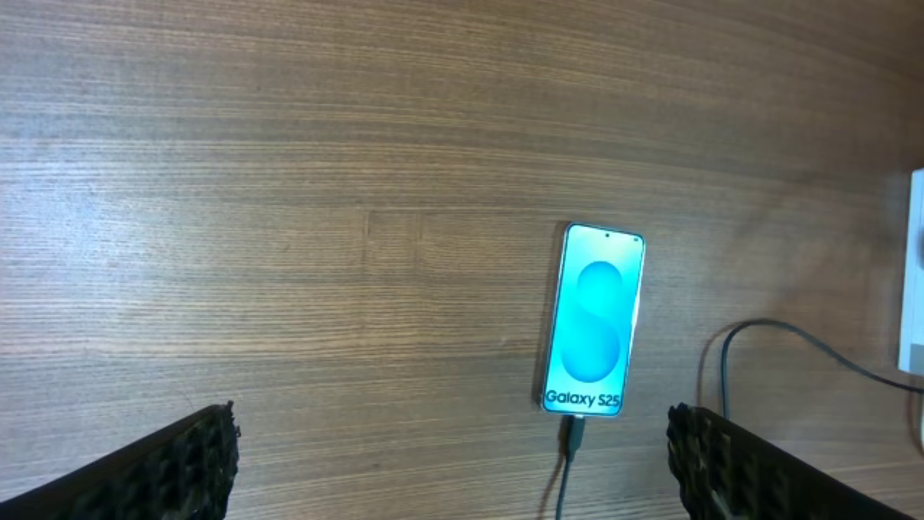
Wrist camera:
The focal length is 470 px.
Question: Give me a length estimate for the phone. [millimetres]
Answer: About 144 mm.

